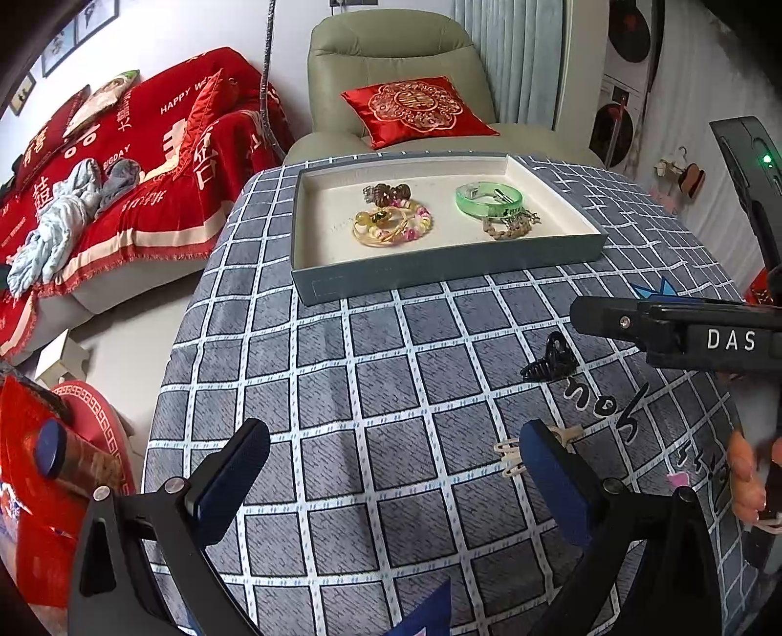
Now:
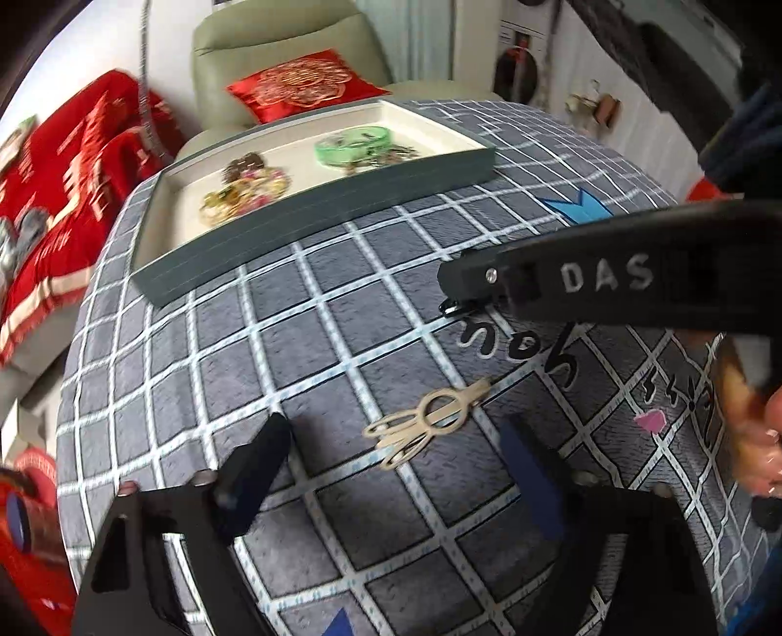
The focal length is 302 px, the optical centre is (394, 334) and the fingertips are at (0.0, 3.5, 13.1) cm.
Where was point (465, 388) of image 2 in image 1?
[565, 429]
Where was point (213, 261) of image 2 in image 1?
[373, 281]
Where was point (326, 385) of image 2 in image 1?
[470, 408]
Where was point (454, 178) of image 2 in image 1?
[571, 254]
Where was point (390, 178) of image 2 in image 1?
[529, 248]
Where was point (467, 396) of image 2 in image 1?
[567, 434]
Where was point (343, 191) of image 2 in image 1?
[489, 251]
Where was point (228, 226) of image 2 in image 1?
[394, 256]
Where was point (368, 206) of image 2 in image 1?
[504, 265]
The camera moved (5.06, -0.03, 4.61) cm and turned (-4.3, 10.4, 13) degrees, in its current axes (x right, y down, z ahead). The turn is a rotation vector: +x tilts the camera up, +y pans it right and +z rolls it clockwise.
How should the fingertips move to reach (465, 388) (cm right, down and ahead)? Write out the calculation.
Same point in image 1: (565, 429)
Lens distortion: too large to triangulate
Depth by eye ≈ 12.3 cm
Right of the camera = (x - centre x) × depth / focal length = (465 - 394) × 12.3 / 302 = 2.9 cm
Down from the camera = (y - centre y) × depth / focal length = (388 - 334) × 12.3 / 302 = 2.2 cm
From the fingertips = (right, down, depth) - fingertips = (2.9, 2.2, 12.3) - (0.0, 3.5, 13.1) = (2.9, -1.3, -0.8) cm
If I closed now, would that point be between the fingertips? maybe
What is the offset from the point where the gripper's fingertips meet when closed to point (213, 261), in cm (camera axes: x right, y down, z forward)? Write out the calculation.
Same point in image 1: (373, 281)
Lens distortion: too large to triangulate
Depth by eye ≈ 16.2 cm
Right of the camera ≈ -11.4 cm
Down from the camera ≈ -4.6 cm
From the fingertips = (right, down, depth) - fingertips = (-11.4, -4.6, 16.2) - (0.0, 3.5, 13.1) = (-11.4, -8.1, 3.1) cm
If I closed now, would that point be between the fingertips? no
